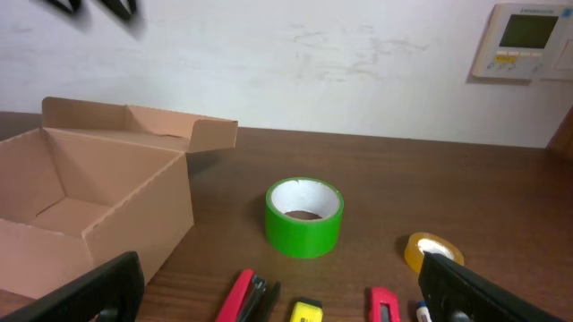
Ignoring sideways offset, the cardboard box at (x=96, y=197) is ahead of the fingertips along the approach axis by 249 mm.
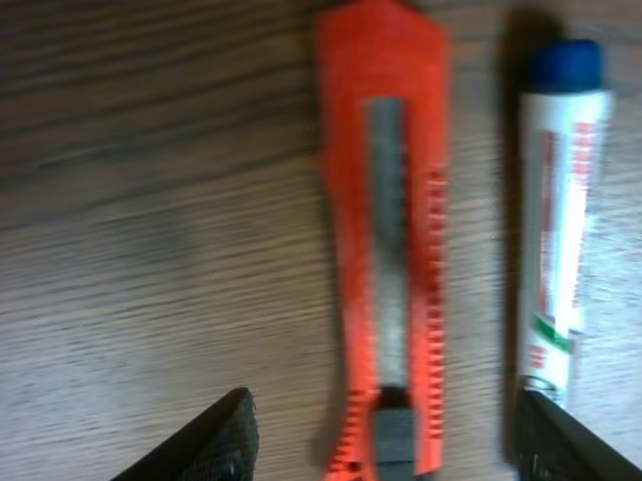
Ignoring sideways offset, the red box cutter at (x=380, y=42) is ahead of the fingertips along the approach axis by 22 mm.
